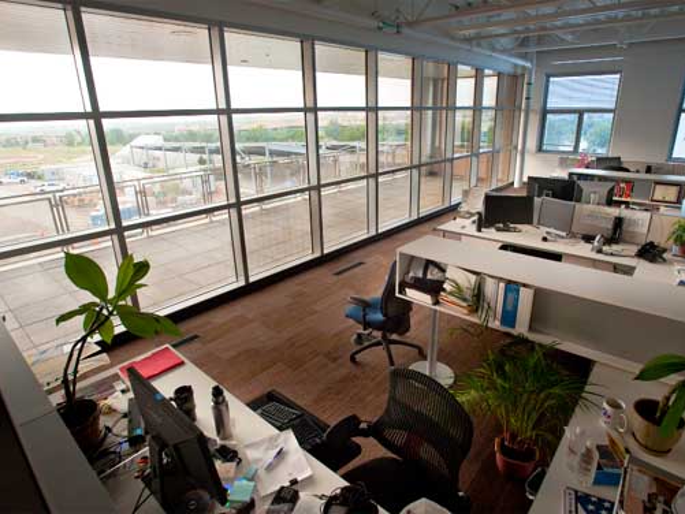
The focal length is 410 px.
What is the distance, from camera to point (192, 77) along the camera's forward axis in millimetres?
3971

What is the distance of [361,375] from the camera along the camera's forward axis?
3.32 metres

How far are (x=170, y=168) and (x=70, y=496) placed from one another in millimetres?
3809

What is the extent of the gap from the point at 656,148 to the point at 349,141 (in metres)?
6.95

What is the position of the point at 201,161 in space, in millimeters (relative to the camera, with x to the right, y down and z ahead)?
(-1446, -981, 4272)

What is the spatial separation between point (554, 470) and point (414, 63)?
20.5 ft

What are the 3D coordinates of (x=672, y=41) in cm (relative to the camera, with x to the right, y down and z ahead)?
(641, -419, 775)

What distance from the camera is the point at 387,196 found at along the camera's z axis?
7.81 m

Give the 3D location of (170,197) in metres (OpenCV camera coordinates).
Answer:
(-1.71, -0.59, 4.14)

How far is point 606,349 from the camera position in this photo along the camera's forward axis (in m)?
2.21

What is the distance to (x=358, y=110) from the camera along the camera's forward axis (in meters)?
5.64

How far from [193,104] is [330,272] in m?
2.49

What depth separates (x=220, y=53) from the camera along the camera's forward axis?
3957 mm

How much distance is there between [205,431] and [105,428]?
1.41 feet

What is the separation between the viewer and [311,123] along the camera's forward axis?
5.04m

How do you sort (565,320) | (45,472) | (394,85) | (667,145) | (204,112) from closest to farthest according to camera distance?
(45,472)
(565,320)
(204,112)
(394,85)
(667,145)

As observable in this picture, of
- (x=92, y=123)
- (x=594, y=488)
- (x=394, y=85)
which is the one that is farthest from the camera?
(x=394, y=85)

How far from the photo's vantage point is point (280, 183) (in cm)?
500

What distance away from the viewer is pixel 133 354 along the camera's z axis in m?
3.61

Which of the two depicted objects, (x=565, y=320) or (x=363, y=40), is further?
(x=363, y=40)

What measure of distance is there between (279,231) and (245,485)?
4.04 m

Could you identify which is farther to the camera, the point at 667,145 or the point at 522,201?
the point at 667,145

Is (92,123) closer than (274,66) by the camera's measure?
Yes
